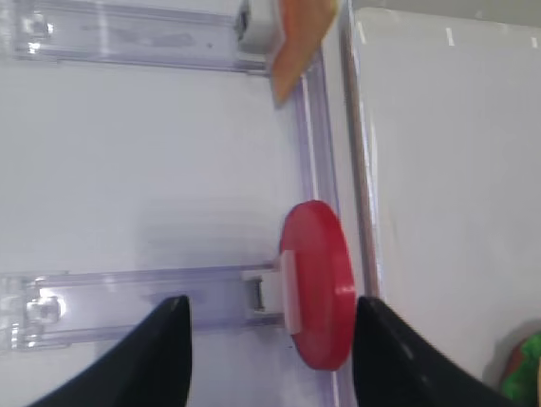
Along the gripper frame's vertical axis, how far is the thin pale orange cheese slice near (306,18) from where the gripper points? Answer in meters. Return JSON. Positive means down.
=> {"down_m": -0.073}
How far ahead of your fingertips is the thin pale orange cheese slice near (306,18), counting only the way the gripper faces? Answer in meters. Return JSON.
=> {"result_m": 0.131}
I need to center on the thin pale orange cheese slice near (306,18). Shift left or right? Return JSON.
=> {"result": "right"}
